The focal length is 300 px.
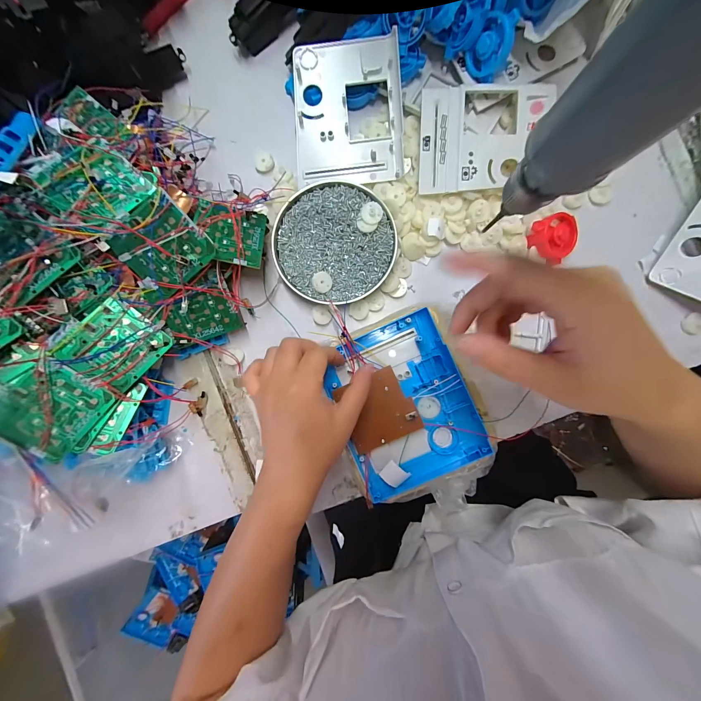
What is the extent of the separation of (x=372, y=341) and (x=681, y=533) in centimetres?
28.6

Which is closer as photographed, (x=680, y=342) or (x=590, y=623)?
(x=590, y=623)

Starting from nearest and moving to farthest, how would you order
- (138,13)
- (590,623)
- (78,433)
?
1. (590,623)
2. (78,433)
3. (138,13)

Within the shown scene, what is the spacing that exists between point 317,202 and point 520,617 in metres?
0.400

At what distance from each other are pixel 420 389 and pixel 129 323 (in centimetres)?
29.4

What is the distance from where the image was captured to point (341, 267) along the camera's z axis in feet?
1.134

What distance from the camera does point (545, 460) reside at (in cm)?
42.5

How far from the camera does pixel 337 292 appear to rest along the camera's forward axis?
344mm

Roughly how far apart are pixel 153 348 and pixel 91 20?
0.336 m

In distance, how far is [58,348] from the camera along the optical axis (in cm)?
26.4

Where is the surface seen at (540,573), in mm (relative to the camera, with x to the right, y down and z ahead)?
(142, 167, 222)

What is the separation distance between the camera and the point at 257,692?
223 mm

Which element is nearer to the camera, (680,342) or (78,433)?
(78,433)

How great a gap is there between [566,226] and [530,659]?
0.388 meters

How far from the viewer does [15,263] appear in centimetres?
24.5

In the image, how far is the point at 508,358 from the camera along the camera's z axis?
0.553ft

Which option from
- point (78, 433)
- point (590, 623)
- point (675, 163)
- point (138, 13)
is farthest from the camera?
point (675, 163)

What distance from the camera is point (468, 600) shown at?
21.7 centimetres

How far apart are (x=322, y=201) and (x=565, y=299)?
0.269 metres

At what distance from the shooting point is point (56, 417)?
0.861ft

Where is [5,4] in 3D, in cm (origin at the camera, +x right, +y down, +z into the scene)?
(-31.2, -31.2, 26.9)

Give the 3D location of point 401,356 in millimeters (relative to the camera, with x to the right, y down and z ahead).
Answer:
(55, 6, 317)

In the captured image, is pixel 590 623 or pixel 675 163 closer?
pixel 590 623
